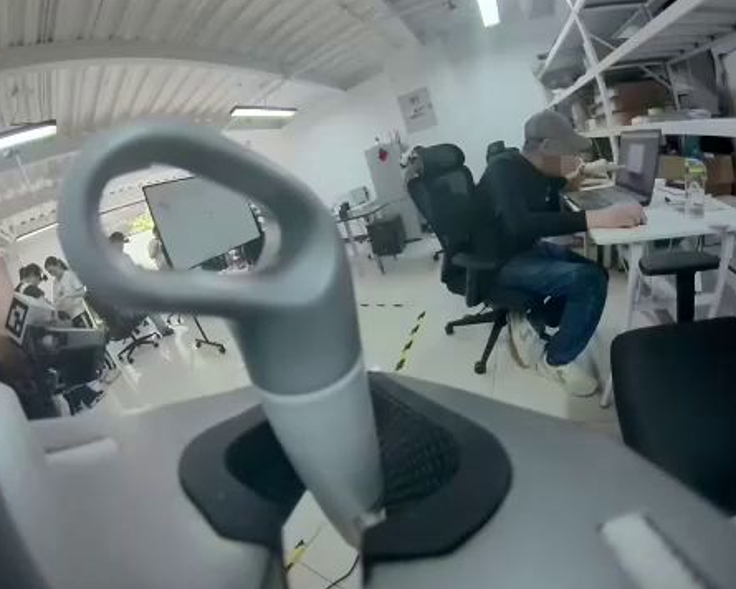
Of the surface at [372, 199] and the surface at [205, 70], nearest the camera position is the surface at [205, 70].
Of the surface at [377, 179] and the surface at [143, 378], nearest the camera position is the surface at [143, 378].
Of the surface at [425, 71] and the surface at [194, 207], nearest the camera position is the surface at [194, 207].
